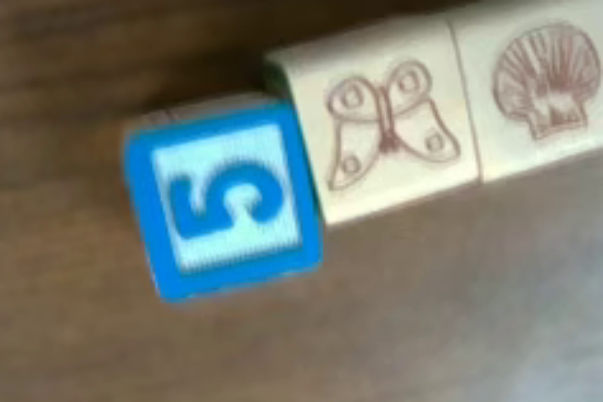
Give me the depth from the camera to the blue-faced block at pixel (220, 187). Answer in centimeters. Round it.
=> 14cm
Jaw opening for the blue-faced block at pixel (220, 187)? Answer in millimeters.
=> 29mm
